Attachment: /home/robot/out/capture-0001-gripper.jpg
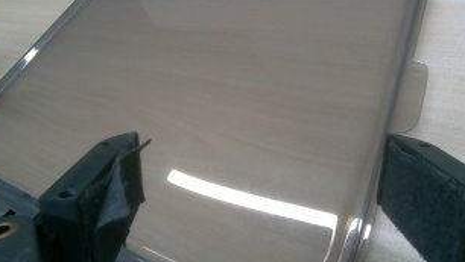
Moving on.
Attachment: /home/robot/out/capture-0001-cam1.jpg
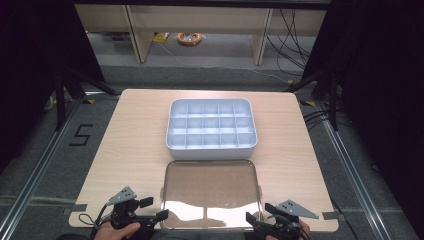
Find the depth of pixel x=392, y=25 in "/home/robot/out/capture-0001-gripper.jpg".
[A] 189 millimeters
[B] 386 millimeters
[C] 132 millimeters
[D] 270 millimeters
[A] 189 millimeters

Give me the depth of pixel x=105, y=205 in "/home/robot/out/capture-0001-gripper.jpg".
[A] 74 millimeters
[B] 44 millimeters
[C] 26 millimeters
[A] 74 millimeters

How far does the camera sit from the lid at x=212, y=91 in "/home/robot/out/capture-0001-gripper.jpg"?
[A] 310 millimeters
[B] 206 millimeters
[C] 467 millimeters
[B] 206 millimeters

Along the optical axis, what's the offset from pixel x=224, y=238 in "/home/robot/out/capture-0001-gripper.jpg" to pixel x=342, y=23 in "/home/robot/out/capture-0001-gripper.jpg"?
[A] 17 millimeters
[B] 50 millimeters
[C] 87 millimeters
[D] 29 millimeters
[B] 50 millimeters

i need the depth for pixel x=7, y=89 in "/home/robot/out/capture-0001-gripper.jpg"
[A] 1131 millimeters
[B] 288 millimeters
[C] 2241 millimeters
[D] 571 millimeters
[B] 288 millimeters

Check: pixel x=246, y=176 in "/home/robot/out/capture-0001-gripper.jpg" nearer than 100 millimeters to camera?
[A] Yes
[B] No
[B] No

